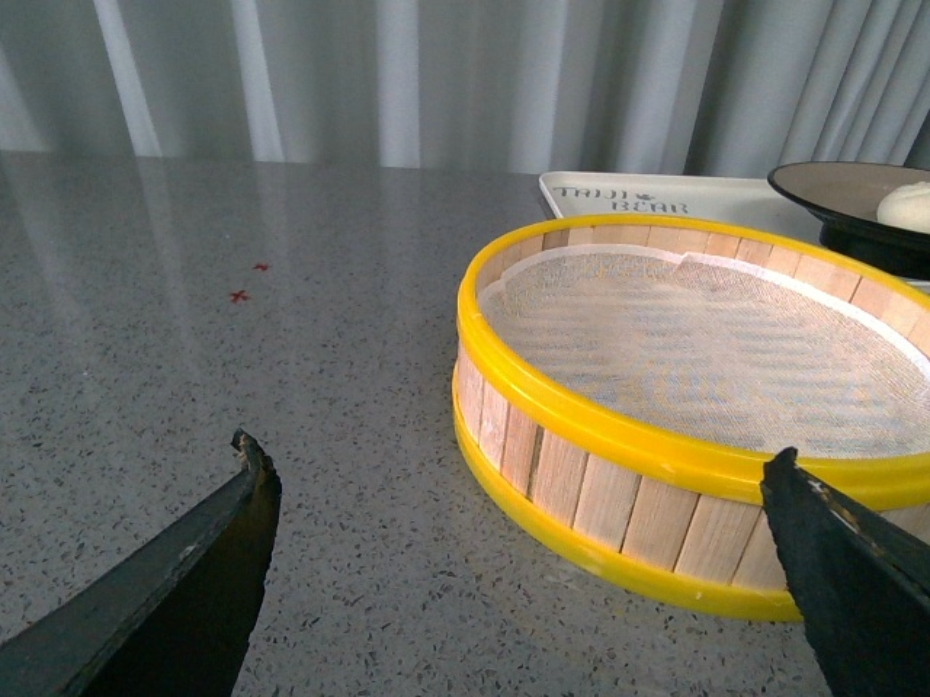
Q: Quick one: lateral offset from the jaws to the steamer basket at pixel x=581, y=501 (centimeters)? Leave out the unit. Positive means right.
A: 3.2
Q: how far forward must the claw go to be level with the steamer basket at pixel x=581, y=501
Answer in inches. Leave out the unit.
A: 2.8
